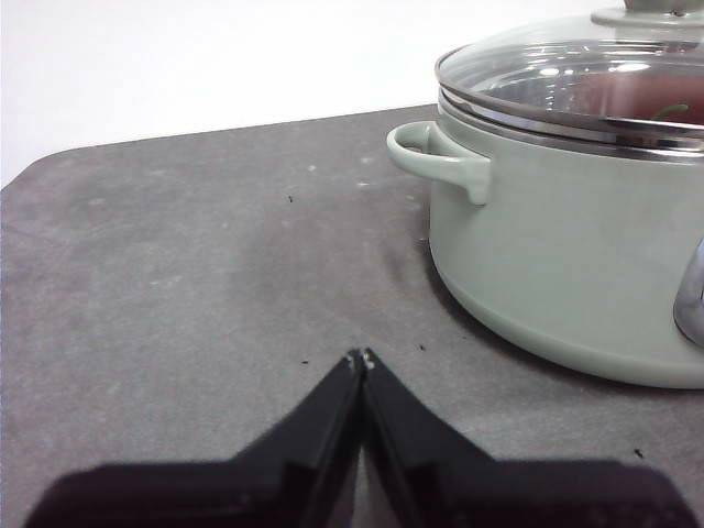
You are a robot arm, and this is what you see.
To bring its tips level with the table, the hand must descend 11.9 centimeters.
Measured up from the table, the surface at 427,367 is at 0.0 centimeters.
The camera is 21.2 centimeters above the table.
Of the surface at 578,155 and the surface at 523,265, the surface at 578,155 is higher.
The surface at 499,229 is 8.7 centimeters above the table.
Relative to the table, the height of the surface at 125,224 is 0.0 centimeters.
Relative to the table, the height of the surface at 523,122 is 14.1 centimeters.
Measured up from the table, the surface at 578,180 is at 12.1 centimeters.
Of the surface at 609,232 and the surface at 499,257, the surface at 609,232 is higher.
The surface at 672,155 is 13.6 centimeters above the table.
